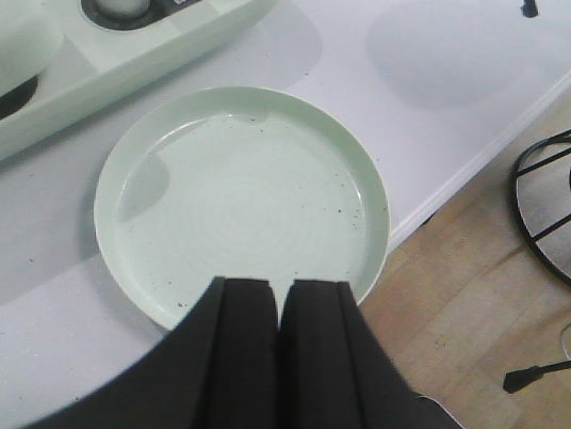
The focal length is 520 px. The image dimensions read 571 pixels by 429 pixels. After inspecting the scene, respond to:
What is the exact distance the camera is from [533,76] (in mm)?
452

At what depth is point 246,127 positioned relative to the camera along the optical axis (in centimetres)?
37.4

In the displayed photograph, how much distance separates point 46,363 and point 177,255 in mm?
91

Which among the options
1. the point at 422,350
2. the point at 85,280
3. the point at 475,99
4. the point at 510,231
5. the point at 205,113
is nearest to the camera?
the point at 85,280

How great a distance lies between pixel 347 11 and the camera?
0.455m

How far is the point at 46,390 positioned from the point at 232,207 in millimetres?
148

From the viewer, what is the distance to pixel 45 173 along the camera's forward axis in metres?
0.339

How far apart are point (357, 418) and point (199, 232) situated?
0.268 m

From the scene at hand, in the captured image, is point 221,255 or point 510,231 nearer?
point 221,255

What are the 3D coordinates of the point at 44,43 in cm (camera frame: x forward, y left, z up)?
(26.9, 12.5, 8.8)

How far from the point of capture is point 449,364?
3.714 feet

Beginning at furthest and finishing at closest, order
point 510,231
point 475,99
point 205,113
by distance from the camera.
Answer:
point 510,231, point 475,99, point 205,113

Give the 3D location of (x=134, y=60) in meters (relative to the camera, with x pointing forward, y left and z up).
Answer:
(0.321, 0.093, 0.095)

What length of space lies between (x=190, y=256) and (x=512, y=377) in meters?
1.031

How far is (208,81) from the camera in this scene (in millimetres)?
394

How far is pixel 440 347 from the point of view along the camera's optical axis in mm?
1146

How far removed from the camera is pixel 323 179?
36.4 cm

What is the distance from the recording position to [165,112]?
1.154 ft

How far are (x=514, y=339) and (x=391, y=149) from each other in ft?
3.119

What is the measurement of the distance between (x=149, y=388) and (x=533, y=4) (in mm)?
542

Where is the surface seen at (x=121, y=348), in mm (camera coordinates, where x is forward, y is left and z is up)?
(298, 92, -75)

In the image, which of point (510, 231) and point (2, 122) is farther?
point (510, 231)

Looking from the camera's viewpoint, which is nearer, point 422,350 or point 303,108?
point 303,108
